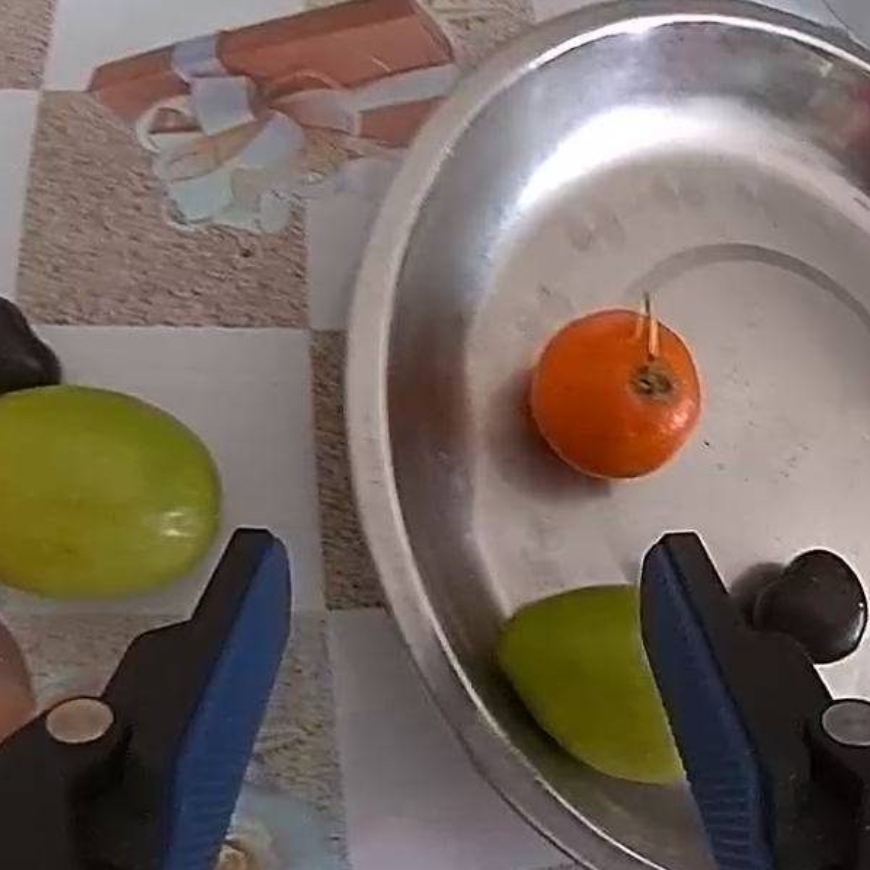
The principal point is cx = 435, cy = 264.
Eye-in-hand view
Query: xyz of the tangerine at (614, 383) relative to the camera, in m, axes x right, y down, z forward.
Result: (0.032, 0.014, 0.179)
